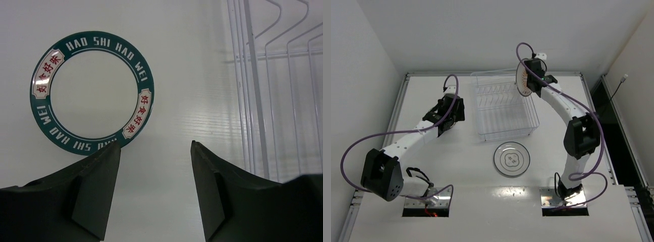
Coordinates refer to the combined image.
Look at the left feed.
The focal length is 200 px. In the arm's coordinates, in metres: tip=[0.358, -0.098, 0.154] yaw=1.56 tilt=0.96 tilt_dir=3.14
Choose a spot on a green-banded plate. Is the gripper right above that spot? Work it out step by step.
Green-banded plate: pixel (92, 93)
Going straight down, the gripper lands at: (158, 142)
Error right in the picture: about -0.099 m
Error up in the picture: about 0.074 m
Picture right, in the arm's axes = (cos(yaw), sin(yaw)) = (cos(1.56), sin(1.56)) = (0.011, 1.000)
Picture up, in the arm's axes = (-sin(yaw), cos(yaw)) = (-1.000, 0.011)
Move = error right * picture right + error up * picture up = -0.099 * (0.011, 1.000) + 0.074 * (-1.000, 0.011) = (-0.075, -0.098) m
Target = tip + move = (0.358, -0.098) + (-0.075, -0.098) = (0.283, -0.196) m
Length of the move = sqrt((-0.075)^2 + (-0.098)^2) = 0.123 m
Lined up (within 0.02 m)? 0.123 >= 0.02, so no
